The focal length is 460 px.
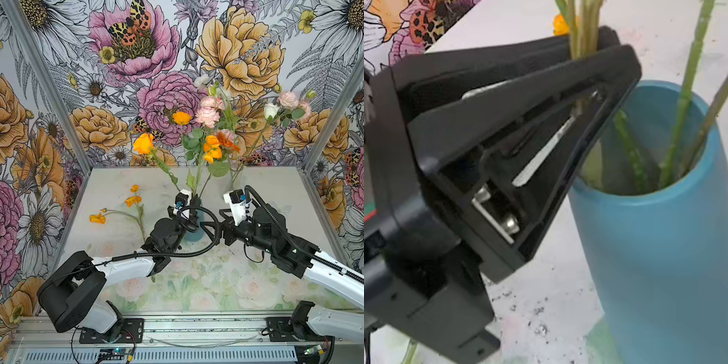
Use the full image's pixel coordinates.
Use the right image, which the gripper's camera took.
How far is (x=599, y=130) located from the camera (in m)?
0.166

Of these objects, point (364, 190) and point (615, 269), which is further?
point (615, 269)

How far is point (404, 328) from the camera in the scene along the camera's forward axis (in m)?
0.138

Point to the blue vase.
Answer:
[662,256]

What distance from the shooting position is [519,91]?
142 millimetres

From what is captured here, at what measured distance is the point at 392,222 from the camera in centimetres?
12.6

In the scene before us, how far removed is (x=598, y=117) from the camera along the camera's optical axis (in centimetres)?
16.6

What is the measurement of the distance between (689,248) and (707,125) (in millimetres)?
51

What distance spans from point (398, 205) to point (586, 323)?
301mm

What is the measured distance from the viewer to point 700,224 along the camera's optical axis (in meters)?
0.206

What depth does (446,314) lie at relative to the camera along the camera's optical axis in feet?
0.469

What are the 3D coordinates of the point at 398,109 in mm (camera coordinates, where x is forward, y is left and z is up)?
(148, 50, 23)

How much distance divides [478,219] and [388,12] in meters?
0.653

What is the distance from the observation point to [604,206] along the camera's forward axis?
0.198m

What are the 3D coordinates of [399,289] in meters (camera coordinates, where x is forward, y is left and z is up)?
(0.128, 0.041, -0.027)

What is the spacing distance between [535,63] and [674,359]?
0.653 ft
